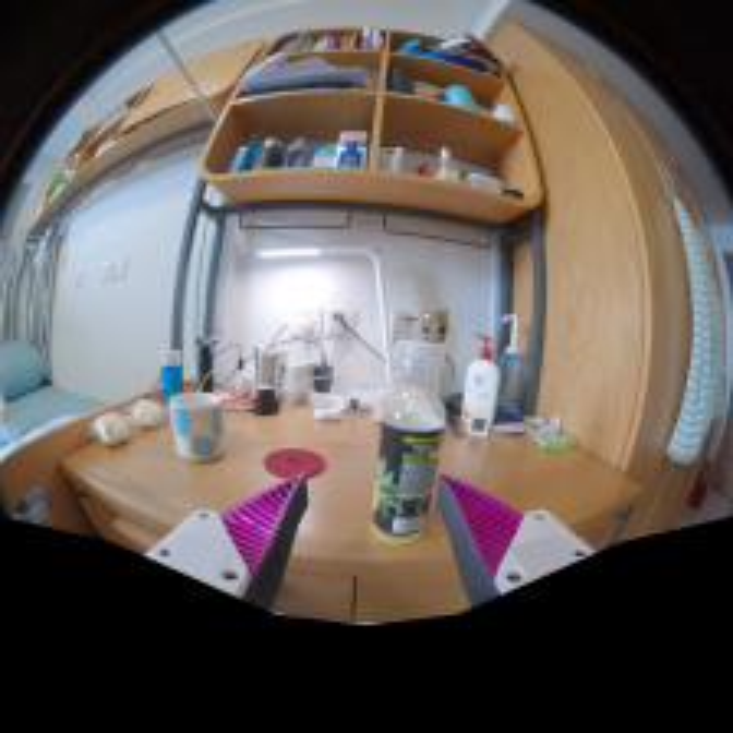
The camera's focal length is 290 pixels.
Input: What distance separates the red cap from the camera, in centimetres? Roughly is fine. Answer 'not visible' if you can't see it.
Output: 59
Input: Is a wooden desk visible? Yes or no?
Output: yes
